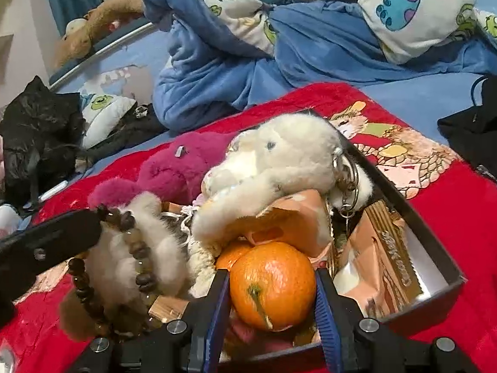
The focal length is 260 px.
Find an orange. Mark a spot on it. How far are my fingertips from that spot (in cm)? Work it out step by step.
Where the fingertips would meet: pixel (272, 281), depth: about 12.9 cm
Orange: pixel (272, 283), depth: about 10.1 cm
Forward = object depth - fingertip depth = 10.1 - 12.9 = -2.8 cm
Right of the fingertips: about 0.0 cm
Down from the fingertips: about -0.7 cm
Straight-line distance = sqrt(forward^2 + right^2 + down^2) = sqrt((-2.8)^2 + 0.0^2 + (-0.7)^2) = 2.9 cm
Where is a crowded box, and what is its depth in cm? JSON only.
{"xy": [439, 256], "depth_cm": 11.4}
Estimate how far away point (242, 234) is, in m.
0.141
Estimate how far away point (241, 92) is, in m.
0.677
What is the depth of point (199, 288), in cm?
13.5
